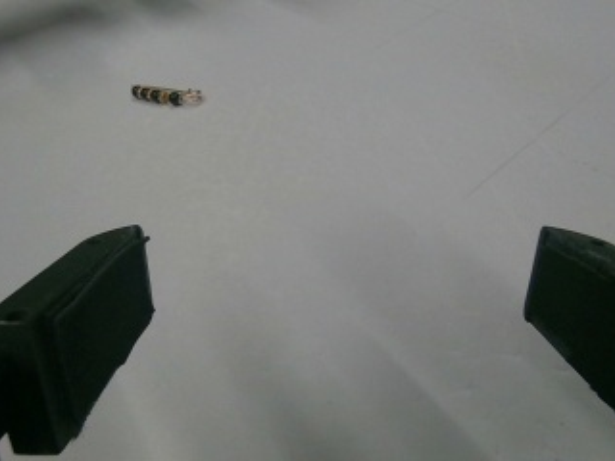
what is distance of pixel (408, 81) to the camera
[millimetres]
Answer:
234 millimetres.
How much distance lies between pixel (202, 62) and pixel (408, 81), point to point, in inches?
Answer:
5.4 inches.
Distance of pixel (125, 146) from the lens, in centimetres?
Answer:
22.9 centimetres.
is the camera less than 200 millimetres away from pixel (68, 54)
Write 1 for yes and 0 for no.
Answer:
0
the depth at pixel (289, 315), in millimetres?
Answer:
149 millimetres.
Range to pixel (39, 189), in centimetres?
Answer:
21.4 centimetres.
